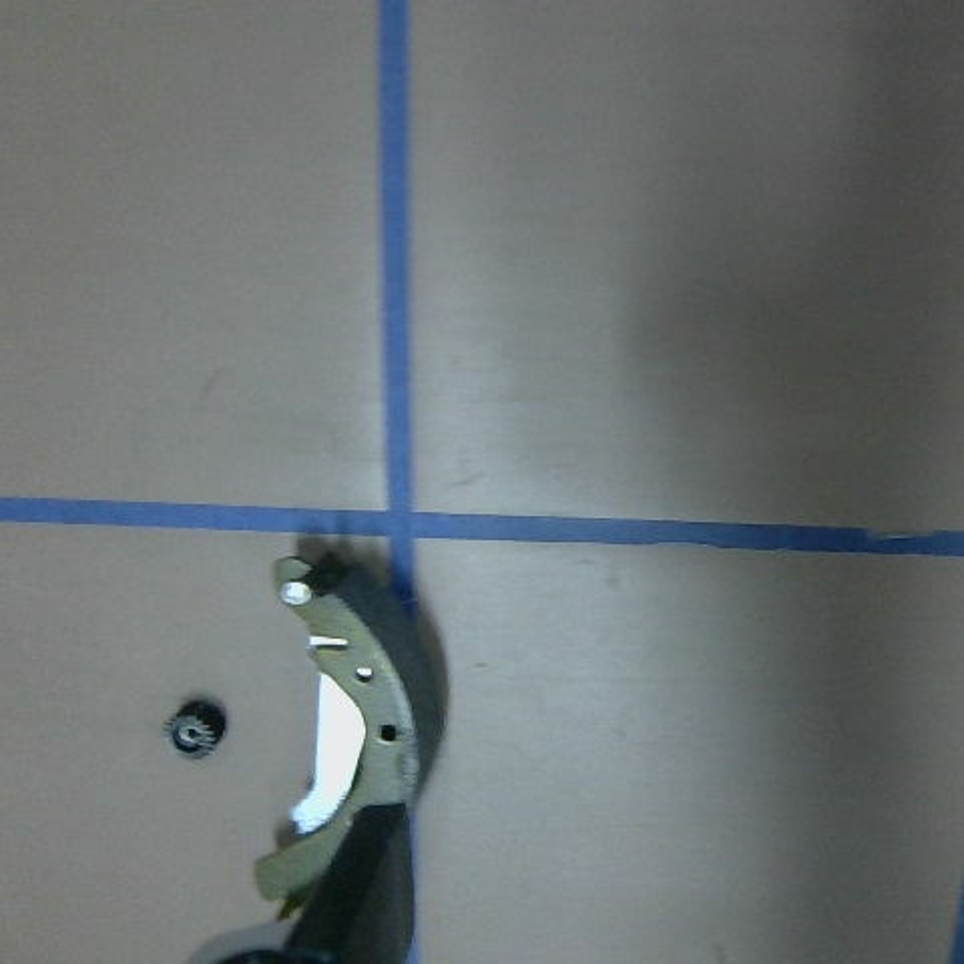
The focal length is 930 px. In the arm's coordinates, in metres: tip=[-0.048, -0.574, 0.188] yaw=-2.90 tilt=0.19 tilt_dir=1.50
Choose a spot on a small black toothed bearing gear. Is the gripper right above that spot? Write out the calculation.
Small black toothed bearing gear: at (197, 728)
Spot straight below the gripper: (678, 496)
Error right in the image ≈ -0.191 m
Error up in the image ≈ -0.093 m
Image right, in the arm's axes = (cos(yaw), sin(yaw)) = (cos(-2.90), sin(-2.90)) = (-0.971, -0.239)
Image up, in the arm's axes = (-sin(yaw), cos(yaw)) = (0.239, -0.971)
Move = error right × image right + error up × image up = -0.191 × (-0.971, -0.239) + (-0.093) × (0.239, -0.971) = (0.163, 0.136) m
Target = tip + move = (-0.048, -0.574) + (0.163, 0.136) = (0.115, -0.438) m
Length of the move = √(0.163² + 0.136²) = 0.212 m
Lined up (within 0.02 m)? 0.212 ≥ 0.02, so no
